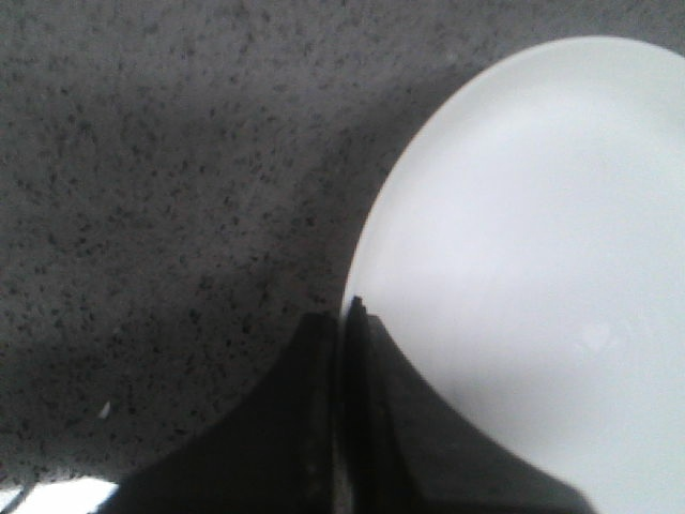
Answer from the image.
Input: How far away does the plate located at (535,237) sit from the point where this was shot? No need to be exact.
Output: Maybe 18 cm.
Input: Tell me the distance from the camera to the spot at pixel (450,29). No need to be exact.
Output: 20 cm, roughly.
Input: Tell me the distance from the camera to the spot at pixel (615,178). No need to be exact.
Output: About 19 cm from the camera.
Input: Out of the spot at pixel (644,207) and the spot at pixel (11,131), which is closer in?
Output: The spot at pixel (11,131) is closer.
